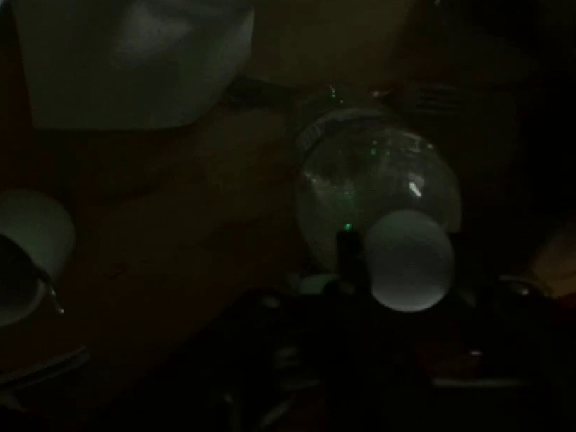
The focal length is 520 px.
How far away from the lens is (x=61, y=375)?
525 millimetres

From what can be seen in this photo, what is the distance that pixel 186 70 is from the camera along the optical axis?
0.401 m

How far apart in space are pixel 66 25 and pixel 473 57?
32.1 centimetres

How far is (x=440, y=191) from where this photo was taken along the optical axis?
193 mm

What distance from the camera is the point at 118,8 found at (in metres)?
0.388

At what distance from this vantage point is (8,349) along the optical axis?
0.509 metres

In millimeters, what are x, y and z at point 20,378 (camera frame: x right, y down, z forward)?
(-260, 157, 514)

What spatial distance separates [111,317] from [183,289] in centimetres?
7.5

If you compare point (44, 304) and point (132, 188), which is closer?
point (132, 188)

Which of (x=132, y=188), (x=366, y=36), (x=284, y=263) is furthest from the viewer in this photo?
(x=284, y=263)

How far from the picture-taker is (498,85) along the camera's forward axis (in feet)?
1.429

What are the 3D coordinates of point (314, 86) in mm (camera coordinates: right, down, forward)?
(22, -107, 427)

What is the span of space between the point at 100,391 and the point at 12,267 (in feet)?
0.542

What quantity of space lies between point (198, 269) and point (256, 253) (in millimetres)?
57

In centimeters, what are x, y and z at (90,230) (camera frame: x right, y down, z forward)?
(-17.5, 1.3, 46.6)

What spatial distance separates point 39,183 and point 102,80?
0.364ft

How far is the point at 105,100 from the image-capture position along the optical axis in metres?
0.411

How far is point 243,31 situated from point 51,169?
20.0 centimetres

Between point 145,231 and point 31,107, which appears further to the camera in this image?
point 145,231

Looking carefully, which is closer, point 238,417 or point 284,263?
point 238,417

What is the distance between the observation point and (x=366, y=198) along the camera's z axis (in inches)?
7.26

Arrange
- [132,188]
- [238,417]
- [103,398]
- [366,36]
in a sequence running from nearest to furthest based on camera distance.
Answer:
[238,417] < [366,36] < [132,188] < [103,398]

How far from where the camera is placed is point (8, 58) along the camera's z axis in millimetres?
407
